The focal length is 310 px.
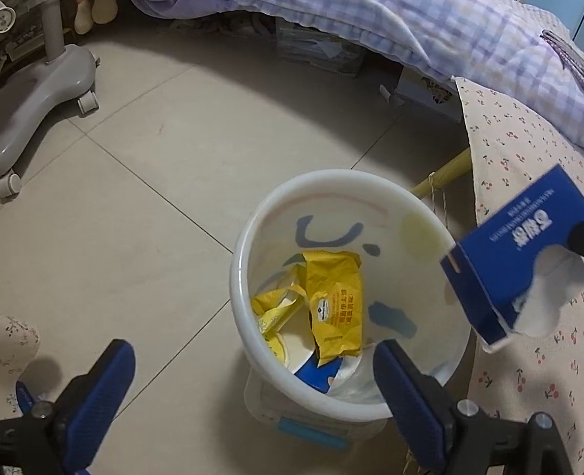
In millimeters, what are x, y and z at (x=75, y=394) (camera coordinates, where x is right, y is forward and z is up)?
(-58, 63, -43)

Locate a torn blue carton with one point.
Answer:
[515,264]

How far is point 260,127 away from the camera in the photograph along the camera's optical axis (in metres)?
0.709

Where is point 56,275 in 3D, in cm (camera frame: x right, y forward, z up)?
(-43.8, 46.5, -6.6)

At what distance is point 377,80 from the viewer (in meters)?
0.896

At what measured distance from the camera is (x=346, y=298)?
295mm

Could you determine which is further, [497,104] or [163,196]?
[163,196]

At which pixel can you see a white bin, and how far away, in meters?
(346, 295), 0.296 meters

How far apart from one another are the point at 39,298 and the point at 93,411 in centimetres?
56.0

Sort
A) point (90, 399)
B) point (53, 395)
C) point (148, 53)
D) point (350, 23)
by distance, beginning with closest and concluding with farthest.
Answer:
point (90, 399)
point (53, 395)
point (350, 23)
point (148, 53)

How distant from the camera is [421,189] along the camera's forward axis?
1.864 feet

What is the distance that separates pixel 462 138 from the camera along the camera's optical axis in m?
0.825

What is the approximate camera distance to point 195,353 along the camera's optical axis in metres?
0.447

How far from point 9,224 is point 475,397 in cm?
85.0

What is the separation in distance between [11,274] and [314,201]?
62.0 centimetres

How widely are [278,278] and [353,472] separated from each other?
13.78 inches

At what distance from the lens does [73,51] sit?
68.1cm

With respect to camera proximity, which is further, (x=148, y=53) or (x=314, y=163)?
(x=148, y=53)

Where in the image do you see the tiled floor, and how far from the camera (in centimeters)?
[164,167], 61.5 centimeters

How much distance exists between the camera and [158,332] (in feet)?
1.483
